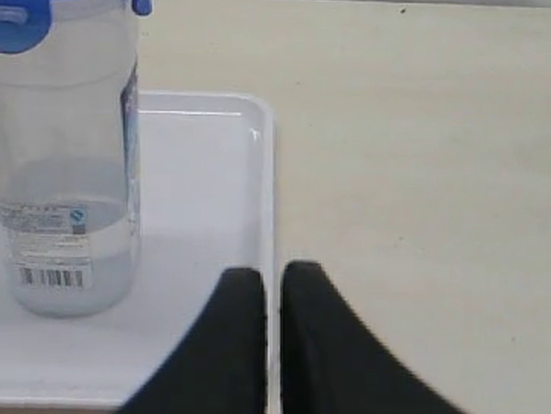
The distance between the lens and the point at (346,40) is 621 millimetres.
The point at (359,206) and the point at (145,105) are 170 millimetres apart.
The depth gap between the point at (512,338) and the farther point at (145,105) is 143 millimetres.
